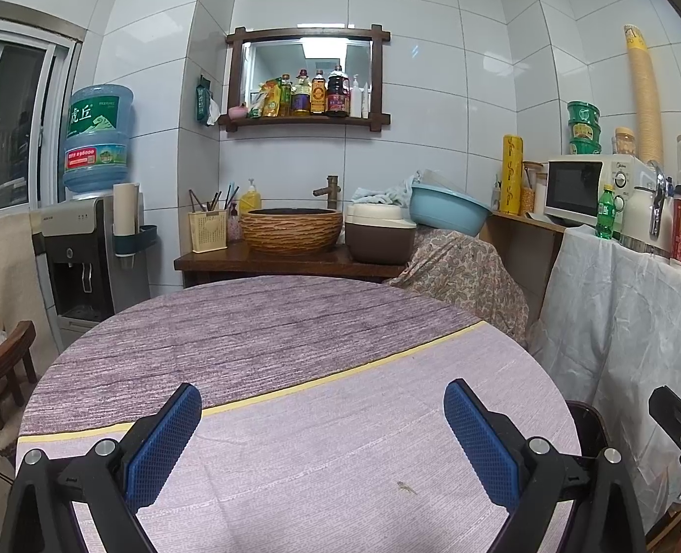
How far off is the surface at column 517, row 421 from the small brownish scrap near column 406, row 488? 0.173 metres
Can you estimate how far the surface at column 575, row 206 is from the surface at column 571, row 287? 0.331 metres
Checking: how far is the small brownish scrap near column 406, row 488 from my camera right now? 0.211 metres
The surface at column 517, row 421 is how far from the camera? 0.287 metres
Tell me whether the surface at column 352, row 356 is closer to the camera than the surface at column 195, row 282. yes
